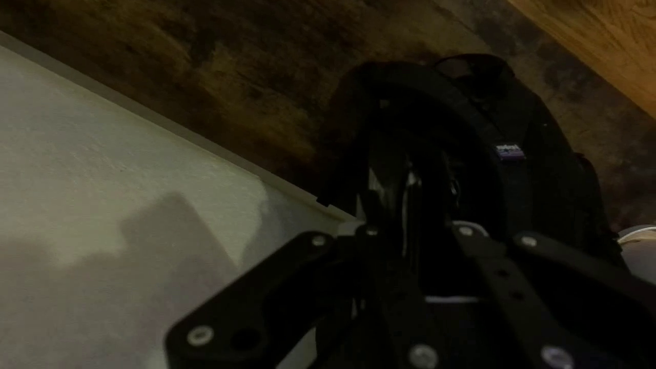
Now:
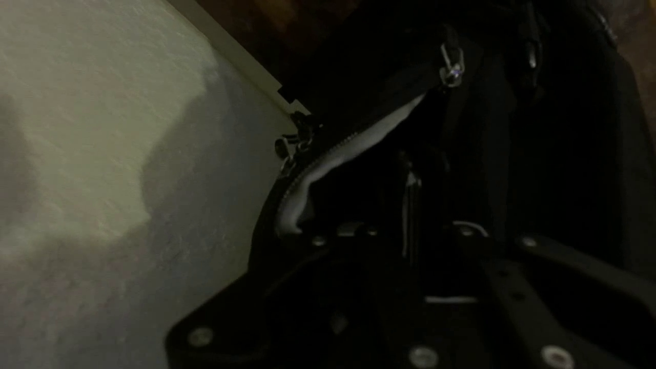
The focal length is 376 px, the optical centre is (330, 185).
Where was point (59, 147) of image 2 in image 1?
hidden
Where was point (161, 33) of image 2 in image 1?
[232, 194]
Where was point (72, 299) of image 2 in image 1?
out of view
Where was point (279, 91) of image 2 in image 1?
[317, 201]
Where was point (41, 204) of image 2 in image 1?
hidden
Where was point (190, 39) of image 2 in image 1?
[249, 186]
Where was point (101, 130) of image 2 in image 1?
hidden
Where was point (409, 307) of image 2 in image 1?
on the gripper
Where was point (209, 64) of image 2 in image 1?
[265, 201]
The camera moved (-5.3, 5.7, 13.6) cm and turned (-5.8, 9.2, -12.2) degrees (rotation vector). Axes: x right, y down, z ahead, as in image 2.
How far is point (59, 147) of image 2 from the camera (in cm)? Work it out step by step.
Match in image 1: hidden, so can't triangulate
Depth ~ 15.1 cm
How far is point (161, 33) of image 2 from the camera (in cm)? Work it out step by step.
Match in image 1: (232, 194)
Lens distortion: small
With the camera's turn undone = (232, 194) rotated by (5.8, -9.2, 12.2) degrees = (168, 127)
Parallax in y = 127 - 33 = 94 px
Pixels from centre = 127 - 185 = -58 px
Depth = (focal length * move down - pixels from centre * move ahead) / parallax = (376 * 5.7 - (-58) * 13.6) / 94 = (2143.2 - (-788.8)) / 94 = 2932 / 94 = 31.2 cm
